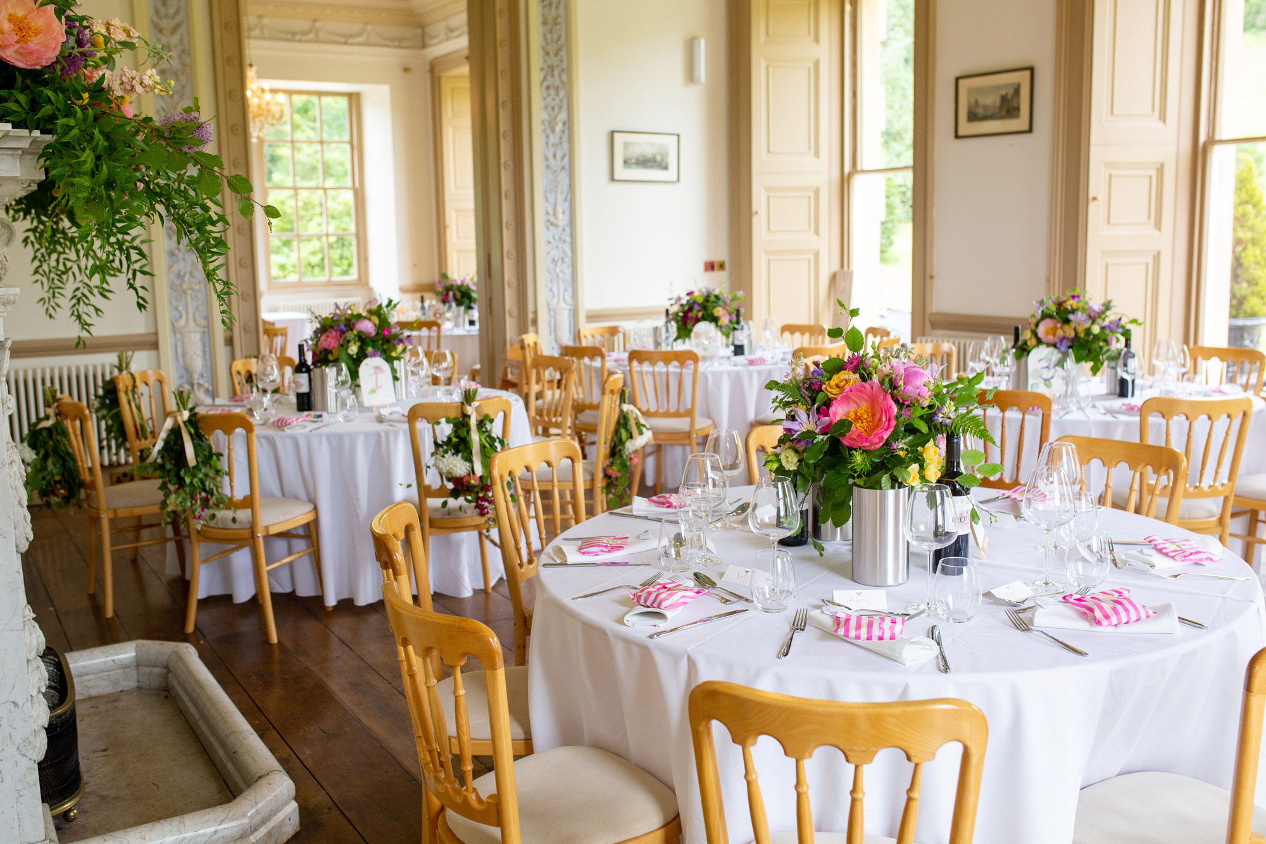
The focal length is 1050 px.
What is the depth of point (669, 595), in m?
2.205
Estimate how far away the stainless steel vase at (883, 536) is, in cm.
232.6
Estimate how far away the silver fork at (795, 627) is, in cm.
209.8
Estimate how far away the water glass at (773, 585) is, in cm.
213.9
